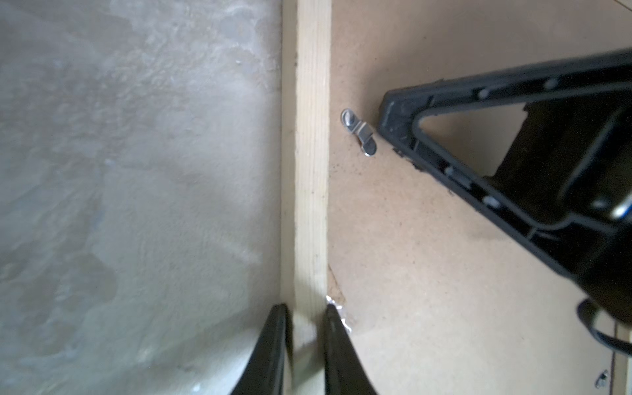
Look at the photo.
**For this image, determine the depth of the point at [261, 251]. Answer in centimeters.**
Somewhere near 9.7cm.

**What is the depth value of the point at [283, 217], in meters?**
The point at [283, 217] sits about 0.093m away.

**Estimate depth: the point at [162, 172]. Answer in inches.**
Looks like 3.3in.

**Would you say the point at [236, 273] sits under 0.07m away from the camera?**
No.

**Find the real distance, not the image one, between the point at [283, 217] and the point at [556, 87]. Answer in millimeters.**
About 98mm apart.

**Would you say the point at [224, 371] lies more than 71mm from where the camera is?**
Yes.

